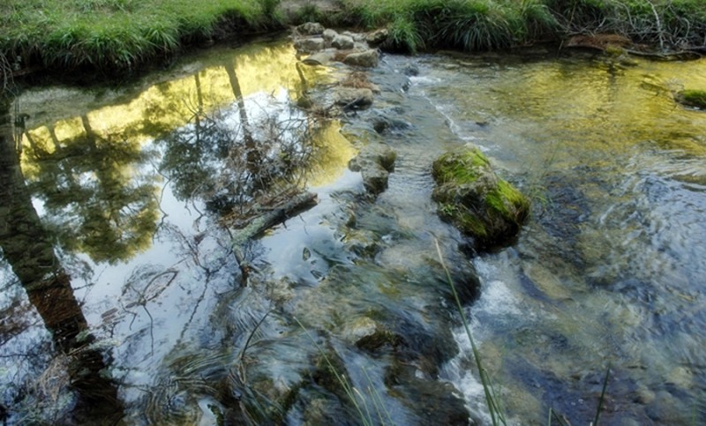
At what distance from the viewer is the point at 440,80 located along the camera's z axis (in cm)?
877

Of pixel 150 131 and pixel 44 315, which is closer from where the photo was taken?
pixel 44 315

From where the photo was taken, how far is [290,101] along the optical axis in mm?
7309

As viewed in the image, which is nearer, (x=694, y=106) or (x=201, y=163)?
(x=201, y=163)

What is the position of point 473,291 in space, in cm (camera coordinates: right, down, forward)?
(97, 63, 375)

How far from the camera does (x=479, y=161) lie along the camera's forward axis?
16.1 feet

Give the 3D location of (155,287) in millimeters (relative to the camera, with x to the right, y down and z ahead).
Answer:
(-1545, 581, 3641)

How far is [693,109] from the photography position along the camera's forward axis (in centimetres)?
729

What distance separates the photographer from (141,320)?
3.34 metres

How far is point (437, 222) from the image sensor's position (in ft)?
14.8

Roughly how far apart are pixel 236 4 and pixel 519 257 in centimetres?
964

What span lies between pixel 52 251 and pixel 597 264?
4.77 m

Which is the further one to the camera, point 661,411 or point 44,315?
point 44,315

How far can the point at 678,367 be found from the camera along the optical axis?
309cm

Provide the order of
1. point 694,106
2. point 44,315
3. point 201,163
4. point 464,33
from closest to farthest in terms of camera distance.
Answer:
point 44,315
point 201,163
point 694,106
point 464,33

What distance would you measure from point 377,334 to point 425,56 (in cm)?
851

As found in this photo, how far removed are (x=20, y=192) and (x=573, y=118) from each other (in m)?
7.28

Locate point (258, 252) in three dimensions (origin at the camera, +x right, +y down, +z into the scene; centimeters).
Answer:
(-81, 34, 396)

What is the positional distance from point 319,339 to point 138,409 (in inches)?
44.1

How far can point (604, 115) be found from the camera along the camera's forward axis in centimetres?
710

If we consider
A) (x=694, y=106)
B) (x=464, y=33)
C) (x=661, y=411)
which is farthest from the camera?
(x=464, y=33)

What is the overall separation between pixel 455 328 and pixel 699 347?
1.67 metres

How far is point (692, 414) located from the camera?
2766 millimetres
